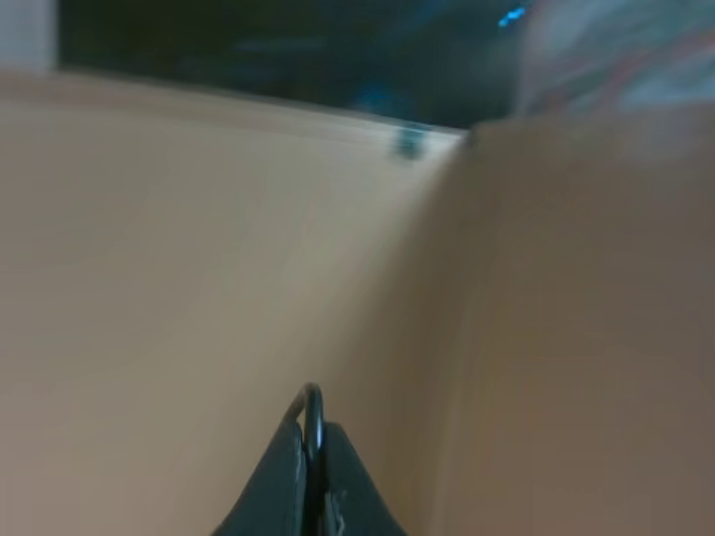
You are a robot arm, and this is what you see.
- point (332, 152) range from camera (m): 0.684
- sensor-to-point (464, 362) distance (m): 0.824
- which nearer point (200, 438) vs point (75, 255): point (75, 255)
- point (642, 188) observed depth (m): 0.582
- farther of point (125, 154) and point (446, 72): point (446, 72)
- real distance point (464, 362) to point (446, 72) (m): 2.717
